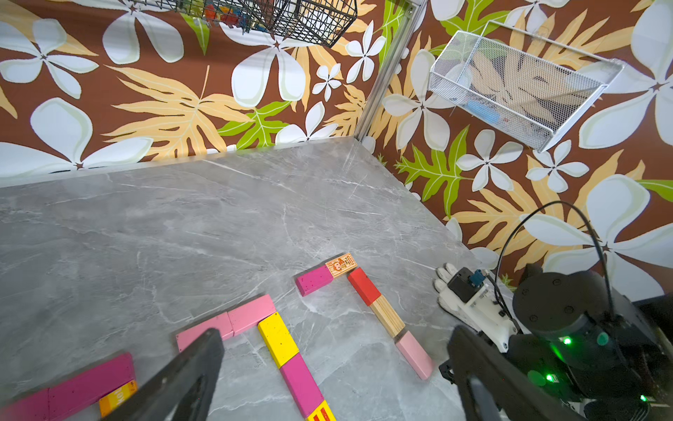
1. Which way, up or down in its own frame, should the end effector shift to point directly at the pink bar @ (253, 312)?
down
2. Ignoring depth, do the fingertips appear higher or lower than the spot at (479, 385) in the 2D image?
higher
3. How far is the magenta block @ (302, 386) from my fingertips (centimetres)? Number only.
26.1
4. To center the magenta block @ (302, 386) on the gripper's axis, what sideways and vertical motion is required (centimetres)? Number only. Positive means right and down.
-4.1, 23.5
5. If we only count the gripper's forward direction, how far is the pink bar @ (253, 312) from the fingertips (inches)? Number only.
6.8
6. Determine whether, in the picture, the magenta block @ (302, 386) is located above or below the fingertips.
below
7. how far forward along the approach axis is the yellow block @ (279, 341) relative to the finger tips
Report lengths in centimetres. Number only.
14.8
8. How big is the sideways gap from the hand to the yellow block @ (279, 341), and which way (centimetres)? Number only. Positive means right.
-7.6
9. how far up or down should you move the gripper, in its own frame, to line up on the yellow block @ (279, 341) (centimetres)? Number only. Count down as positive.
20.8
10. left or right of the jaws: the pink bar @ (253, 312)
left
